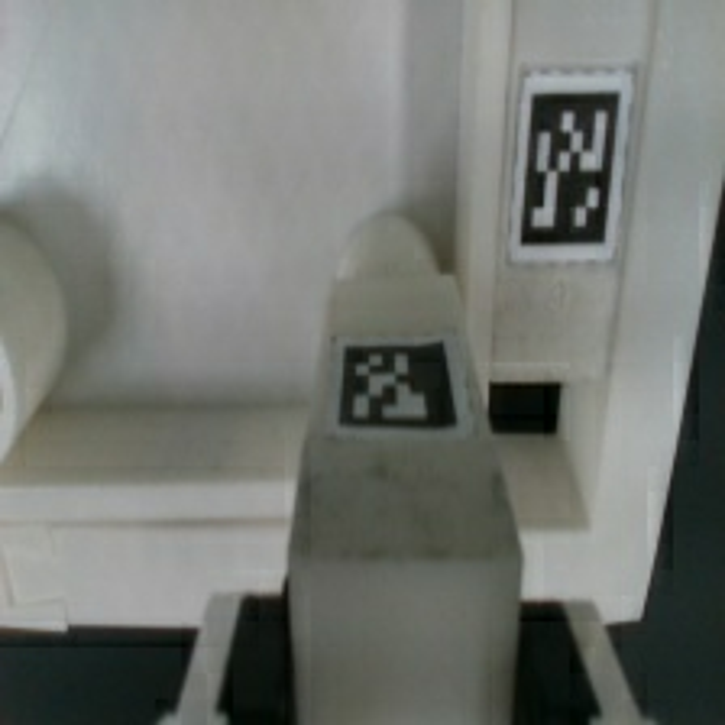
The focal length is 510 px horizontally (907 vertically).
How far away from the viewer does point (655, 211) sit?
4.80 inches

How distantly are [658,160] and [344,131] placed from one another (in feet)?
0.257

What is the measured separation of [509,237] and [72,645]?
0.177 meters

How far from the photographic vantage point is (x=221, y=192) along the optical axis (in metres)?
0.147

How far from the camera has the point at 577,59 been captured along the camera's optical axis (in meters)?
0.114

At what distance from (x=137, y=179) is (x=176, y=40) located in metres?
0.026

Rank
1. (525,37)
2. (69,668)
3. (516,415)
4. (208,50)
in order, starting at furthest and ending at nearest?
(69,668) > (516,415) > (208,50) > (525,37)

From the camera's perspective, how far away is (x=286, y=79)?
0.458ft

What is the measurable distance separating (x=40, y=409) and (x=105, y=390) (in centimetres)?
2.1

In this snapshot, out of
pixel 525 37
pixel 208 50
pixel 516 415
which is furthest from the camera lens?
pixel 516 415

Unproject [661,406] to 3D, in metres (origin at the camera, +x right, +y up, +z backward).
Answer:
(0.077, -0.007, -0.135)

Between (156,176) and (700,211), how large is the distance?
0.465 feet

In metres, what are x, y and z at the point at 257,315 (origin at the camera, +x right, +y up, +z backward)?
(-0.034, 0.007, -0.156)

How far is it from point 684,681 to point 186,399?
19.4cm

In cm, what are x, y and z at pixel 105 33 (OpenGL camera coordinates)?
(-7.0, 4.9, -13.7)

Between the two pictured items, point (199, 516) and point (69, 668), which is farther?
point (69, 668)

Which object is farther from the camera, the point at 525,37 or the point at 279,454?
the point at 279,454

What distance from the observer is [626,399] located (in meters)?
0.134

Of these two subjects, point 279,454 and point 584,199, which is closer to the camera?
point 584,199

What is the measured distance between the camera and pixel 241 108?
142 mm

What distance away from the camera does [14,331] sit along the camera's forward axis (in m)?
0.137

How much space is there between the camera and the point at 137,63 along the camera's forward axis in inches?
5.46

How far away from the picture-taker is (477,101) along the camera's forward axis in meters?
0.116
